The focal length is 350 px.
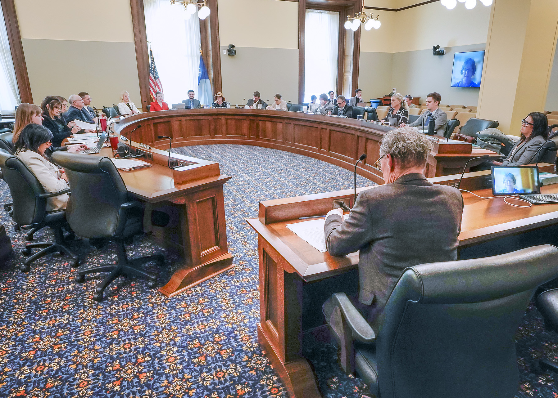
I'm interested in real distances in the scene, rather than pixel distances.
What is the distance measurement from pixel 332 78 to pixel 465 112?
13.3 ft

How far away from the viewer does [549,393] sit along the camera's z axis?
5.40 ft

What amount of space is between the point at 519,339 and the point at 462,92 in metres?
8.61

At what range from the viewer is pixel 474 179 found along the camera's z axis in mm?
2362

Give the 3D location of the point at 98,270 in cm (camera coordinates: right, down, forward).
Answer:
(-130, 52, 246)

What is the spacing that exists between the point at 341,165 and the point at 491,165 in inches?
94.7

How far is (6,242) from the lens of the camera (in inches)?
108

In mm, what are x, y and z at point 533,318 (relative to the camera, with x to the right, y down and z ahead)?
(1544, 724, 2198)

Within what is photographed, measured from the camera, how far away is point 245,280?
2525 millimetres

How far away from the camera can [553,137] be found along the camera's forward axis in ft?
11.3

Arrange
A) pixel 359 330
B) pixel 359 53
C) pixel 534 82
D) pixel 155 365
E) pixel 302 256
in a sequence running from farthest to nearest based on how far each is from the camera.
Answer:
pixel 359 53
pixel 534 82
pixel 155 365
pixel 302 256
pixel 359 330

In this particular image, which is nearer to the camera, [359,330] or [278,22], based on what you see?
[359,330]

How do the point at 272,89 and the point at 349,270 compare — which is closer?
the point at 349,270

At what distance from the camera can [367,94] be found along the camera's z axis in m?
11.0

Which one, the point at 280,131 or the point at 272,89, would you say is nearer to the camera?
the point at 280,131

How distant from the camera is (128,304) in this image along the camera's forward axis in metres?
2.24

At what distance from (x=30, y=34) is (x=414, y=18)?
9623 millimetres

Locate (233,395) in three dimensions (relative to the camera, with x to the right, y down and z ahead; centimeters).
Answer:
(-21, 90, 160)

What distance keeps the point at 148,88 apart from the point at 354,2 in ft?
20.4

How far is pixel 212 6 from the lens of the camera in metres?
8.25

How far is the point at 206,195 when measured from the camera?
7.90 feet

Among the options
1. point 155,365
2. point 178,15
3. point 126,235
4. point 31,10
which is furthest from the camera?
point 178,15

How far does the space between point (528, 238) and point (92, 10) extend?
8.57 meters
